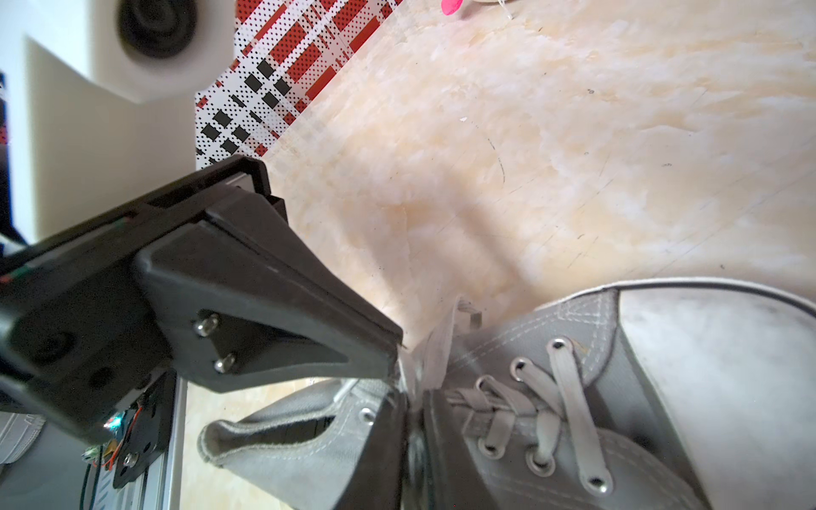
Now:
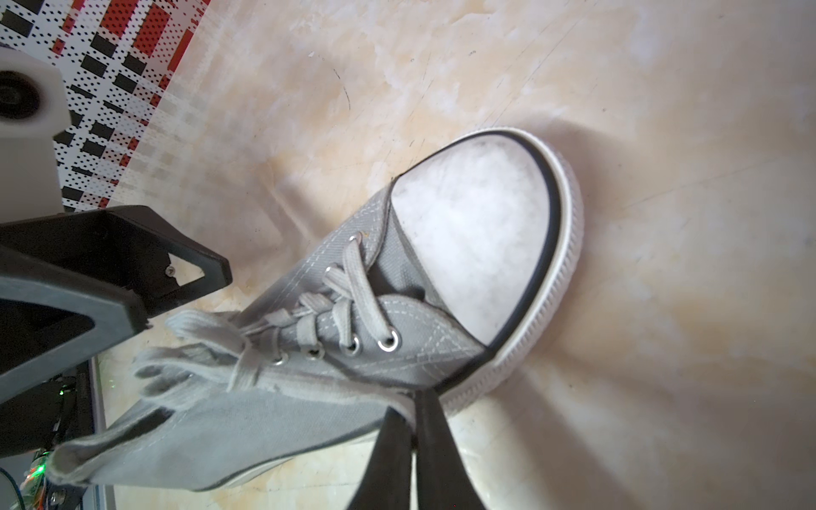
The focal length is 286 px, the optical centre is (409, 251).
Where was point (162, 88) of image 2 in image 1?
[297, 109]
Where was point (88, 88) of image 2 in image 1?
[243, 99]
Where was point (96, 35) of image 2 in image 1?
[263, 60]
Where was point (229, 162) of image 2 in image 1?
[359, 193]
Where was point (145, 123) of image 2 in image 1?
[276, 135]
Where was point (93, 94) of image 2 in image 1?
[245, 105]
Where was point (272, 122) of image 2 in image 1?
[411, 169]
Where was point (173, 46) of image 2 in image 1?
[315, 77]
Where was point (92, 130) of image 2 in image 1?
[234, 132]
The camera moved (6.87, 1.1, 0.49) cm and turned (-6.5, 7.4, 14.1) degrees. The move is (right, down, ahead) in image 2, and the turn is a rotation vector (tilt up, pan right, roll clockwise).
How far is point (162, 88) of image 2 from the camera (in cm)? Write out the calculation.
Match in image 1: (297, 109)
Lens distortion: small, but non-square pixels can throw off triangulation
Depth ≈ 48.1 cm
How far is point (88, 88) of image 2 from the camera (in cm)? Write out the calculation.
Match in image 1: (243, 99)
Lens distortion: small, but non-square pixels can throw off triangulation
Depth ≈ 42.4 cm
